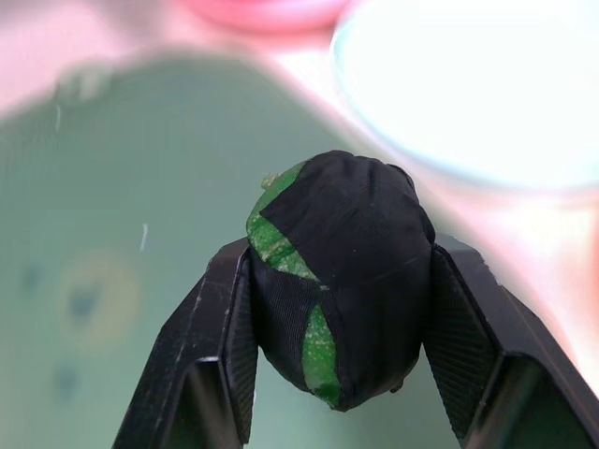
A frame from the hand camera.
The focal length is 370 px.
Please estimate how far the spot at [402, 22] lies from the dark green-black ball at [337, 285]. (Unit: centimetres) 26.5 cm
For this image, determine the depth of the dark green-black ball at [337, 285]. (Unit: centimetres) 6.6 cm
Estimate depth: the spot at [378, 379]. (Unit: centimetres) 7.1 cm
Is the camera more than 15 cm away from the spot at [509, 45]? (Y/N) Y
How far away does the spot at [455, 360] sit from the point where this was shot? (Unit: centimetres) 7.0 cm
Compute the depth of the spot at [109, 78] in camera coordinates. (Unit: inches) 9.7 in
